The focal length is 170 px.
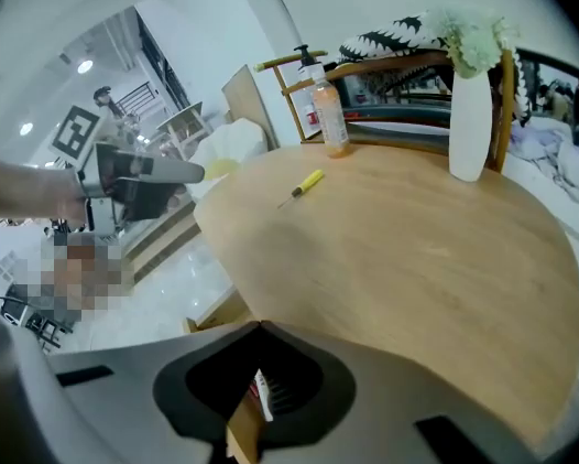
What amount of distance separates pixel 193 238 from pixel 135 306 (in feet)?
2.58

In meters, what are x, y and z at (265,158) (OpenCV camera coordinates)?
(-0.094, -0.315, 0.673)

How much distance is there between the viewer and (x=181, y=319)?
0.78 meters

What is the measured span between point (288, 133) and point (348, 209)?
3.677 feet

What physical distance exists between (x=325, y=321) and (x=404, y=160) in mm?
385

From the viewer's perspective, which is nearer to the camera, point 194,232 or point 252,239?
point 252,239

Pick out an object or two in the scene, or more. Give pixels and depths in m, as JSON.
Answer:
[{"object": "yellow screwdriver", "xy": [306, 184], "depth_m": 0.365}]

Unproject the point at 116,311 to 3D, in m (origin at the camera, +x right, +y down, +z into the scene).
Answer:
(-1.590, 0.742, 0.943)

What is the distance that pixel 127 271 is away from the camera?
1.16 metres

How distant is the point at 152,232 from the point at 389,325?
1.93 meters

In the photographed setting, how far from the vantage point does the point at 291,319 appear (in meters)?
0.18

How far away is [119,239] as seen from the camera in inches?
56.87

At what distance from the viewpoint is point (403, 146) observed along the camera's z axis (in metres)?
0.38

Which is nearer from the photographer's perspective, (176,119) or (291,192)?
(291,192)

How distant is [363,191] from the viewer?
1.003 feet

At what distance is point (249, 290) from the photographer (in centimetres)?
22.6

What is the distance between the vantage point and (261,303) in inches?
8.10

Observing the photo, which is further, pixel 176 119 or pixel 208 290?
pixel 176 119
